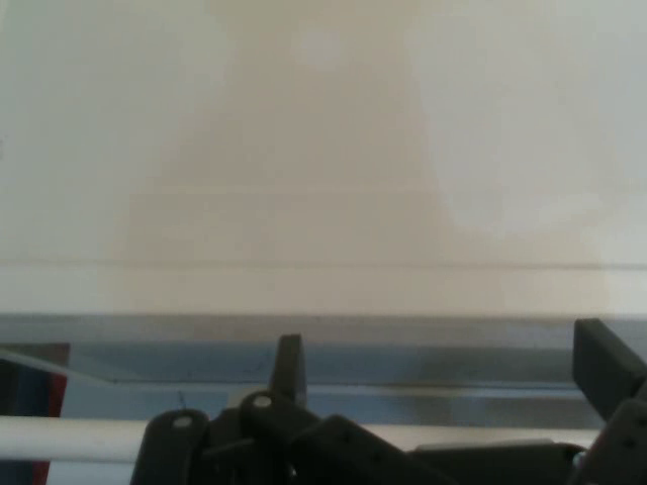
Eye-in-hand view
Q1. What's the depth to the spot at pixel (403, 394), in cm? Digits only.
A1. 49.0

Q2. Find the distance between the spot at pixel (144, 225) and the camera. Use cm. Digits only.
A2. 25.2

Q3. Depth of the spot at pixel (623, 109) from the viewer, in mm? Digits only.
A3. 258

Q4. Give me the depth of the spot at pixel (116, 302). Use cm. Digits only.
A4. 24.2

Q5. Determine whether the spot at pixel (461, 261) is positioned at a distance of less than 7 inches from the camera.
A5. Nope

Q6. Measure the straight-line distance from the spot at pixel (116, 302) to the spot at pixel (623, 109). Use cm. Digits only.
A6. 22.2

